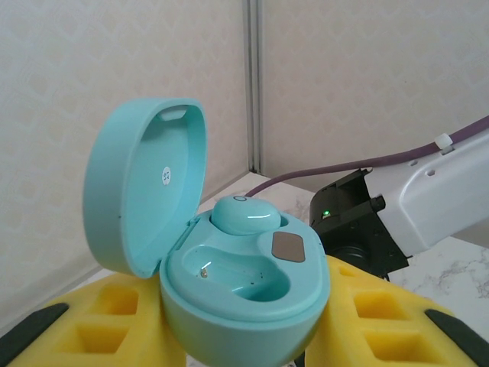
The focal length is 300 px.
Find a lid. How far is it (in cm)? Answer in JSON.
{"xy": [141, 195], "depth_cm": 7.5}
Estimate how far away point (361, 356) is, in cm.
4.9
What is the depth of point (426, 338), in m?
0.05
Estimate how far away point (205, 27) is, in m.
0.63
